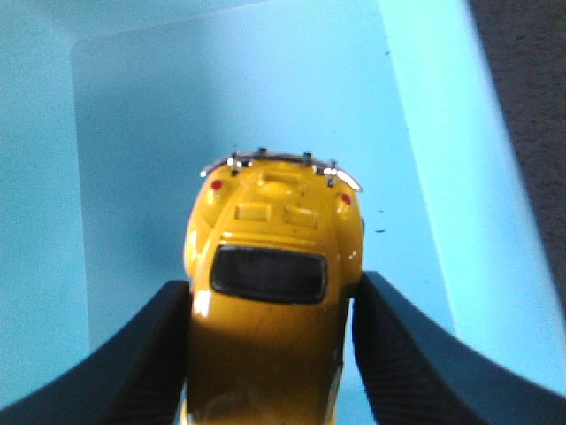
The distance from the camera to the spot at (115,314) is 28 centimetres.
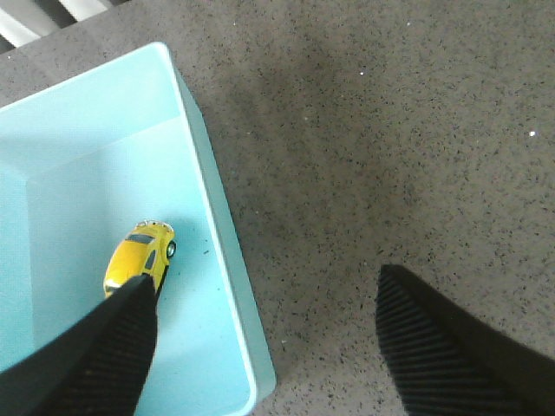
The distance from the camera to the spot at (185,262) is 41 centimetres.
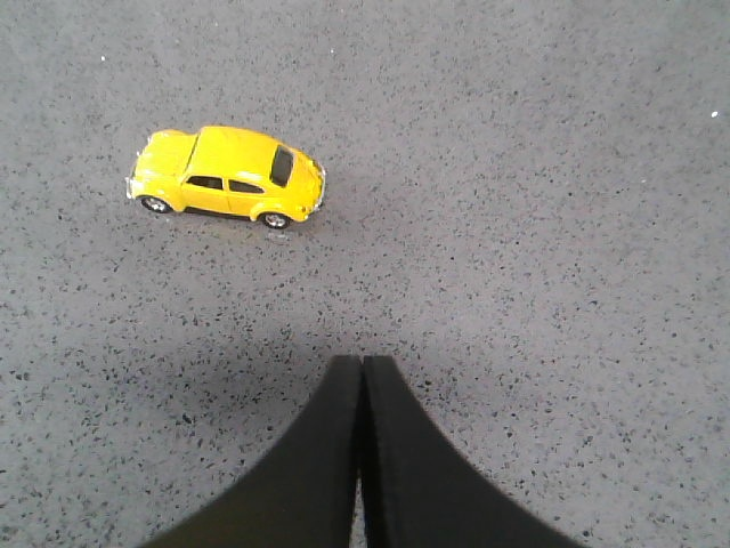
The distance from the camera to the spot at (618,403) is 29 centimetres.
